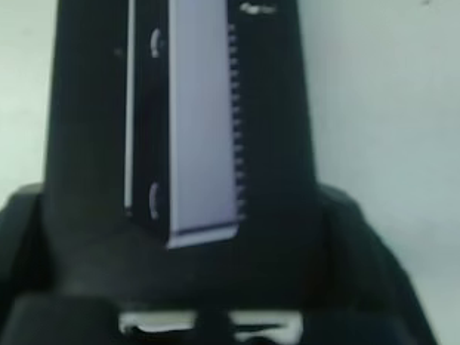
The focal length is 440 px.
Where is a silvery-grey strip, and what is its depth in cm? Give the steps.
Location: (197, 91)
Edge pixels: (169, 69), (230, 69)
Size in the image = 230 - 169 = 61 px
True size ≈ 1.4 cm
Distance from the camera = focal length · true size / size in the image = 440 · 1.4 / 61 = 10.1 cm
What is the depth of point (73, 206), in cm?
9.4
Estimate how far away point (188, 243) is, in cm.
9.0
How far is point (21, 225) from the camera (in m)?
0.09
